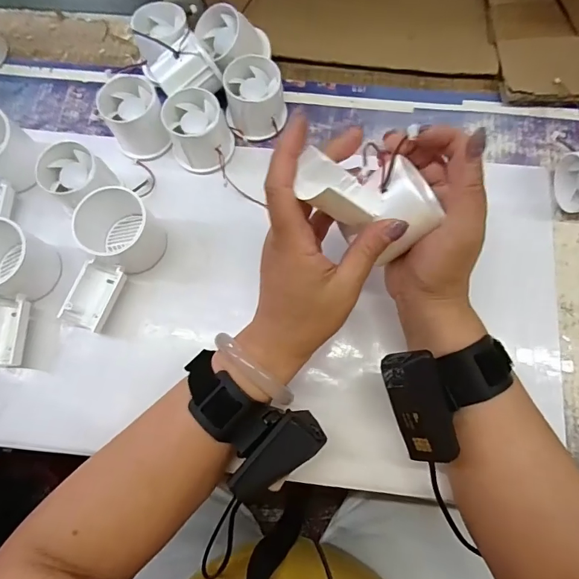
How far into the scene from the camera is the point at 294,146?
0.737ft

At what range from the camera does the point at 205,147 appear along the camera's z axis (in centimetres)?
36.2

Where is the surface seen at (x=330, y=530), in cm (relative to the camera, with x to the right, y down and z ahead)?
(4.9, 28.8, 48.4)

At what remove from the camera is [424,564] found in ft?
1.299

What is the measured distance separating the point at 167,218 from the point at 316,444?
23.2cm

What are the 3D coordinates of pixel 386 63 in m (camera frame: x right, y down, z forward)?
(0.101, -0.237, 0.424)

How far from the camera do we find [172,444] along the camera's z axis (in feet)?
0.872

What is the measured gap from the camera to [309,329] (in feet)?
0.837

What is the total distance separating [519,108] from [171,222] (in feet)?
1.144

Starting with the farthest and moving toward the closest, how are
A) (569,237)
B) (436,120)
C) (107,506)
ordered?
1. (436,120)
2. (569,237)
3. (107,506)

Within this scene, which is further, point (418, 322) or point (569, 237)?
point (569, 237)

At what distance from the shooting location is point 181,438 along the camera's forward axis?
0.878ft

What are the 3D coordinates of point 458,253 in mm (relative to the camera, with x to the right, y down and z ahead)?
(104, -22, 248)

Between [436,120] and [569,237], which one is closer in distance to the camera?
[569,237]

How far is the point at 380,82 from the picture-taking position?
0.414 metres

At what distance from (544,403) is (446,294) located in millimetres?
150

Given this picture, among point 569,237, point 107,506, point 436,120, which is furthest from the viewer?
point 436,120

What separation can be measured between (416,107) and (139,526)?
42.3cm

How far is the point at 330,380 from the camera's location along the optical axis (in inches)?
13.20

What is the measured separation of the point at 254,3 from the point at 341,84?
12.9cm

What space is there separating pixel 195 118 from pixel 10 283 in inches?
8.28

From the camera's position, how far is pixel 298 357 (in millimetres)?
266

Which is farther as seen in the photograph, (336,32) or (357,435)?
(336,32)
